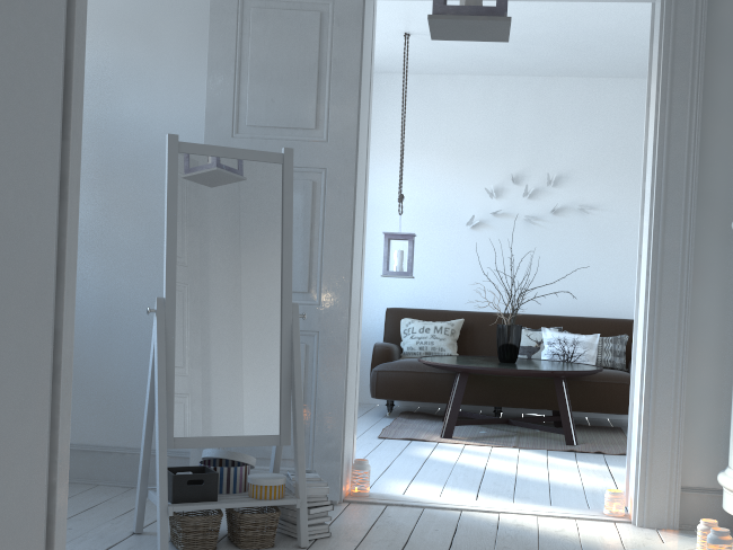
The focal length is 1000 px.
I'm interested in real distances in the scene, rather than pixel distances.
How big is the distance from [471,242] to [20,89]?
6936mm

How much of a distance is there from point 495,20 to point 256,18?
1.94m

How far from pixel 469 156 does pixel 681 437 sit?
4.57 meters

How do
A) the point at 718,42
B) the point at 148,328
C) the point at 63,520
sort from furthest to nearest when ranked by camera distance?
the point at 148,328 > the point at 718,42 > the point at 63,520

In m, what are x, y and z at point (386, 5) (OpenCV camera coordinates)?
(0.13, -1.74, 6.55)

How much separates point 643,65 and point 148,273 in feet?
15.5

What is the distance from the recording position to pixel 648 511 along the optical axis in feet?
13.8

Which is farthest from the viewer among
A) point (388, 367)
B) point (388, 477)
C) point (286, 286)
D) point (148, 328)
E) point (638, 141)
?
point (638, 141)

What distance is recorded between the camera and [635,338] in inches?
179

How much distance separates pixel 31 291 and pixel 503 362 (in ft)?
18.3

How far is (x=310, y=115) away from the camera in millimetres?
4427

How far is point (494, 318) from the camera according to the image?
811 cm

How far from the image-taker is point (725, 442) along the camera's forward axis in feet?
13.8

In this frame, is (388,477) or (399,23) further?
(399,23)

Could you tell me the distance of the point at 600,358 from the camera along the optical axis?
771 centimetres

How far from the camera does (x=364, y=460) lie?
4.62 m

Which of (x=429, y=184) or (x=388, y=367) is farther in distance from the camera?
(x=429, y=184)

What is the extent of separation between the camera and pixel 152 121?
468cm

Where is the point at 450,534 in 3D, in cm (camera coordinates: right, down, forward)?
(34, 104, 394)

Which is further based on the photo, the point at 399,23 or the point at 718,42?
the point at 399,23

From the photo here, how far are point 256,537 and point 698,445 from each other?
6.38ft

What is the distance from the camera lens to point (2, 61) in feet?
5.07

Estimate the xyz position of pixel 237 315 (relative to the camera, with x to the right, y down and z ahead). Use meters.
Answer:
(-0.48, 0.15, 3.74)
